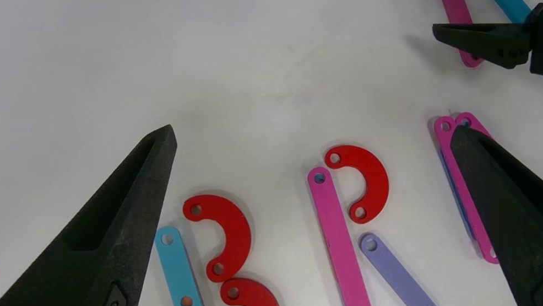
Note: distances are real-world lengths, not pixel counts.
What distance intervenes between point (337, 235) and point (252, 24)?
0.679 feet

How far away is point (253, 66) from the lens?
327 millimetres

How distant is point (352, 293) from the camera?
0.28m

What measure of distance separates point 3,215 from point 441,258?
36.7cm

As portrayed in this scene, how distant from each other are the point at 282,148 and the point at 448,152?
143 mm

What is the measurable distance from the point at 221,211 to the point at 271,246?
5.0cm

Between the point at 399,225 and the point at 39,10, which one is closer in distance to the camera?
the point at 399,225

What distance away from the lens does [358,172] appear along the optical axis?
0.31m

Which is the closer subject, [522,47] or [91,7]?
[522,47]

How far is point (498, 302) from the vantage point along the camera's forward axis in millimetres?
287

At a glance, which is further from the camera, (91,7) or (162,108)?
(91,7)

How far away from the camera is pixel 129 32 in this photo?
0.33 m

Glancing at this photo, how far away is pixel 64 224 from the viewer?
0.30m

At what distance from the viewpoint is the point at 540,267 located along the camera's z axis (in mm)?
77

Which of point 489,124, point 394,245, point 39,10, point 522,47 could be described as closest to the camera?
point 522,47

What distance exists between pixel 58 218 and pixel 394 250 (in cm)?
28.1

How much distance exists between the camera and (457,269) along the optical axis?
292mm

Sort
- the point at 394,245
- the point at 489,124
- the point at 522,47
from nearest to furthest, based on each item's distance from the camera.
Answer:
the point at 522,47
the point at 394,245
the point at 489,124

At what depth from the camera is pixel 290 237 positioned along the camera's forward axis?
296mm

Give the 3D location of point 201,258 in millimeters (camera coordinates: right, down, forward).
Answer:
(-57, 86, 292)

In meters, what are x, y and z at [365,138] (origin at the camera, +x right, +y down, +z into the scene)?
(0.084, -0.013, 0.313)

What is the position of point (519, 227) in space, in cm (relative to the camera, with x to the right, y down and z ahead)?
(6.0, 1.8, 8.3)

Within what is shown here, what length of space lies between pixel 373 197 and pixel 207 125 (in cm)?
15.6
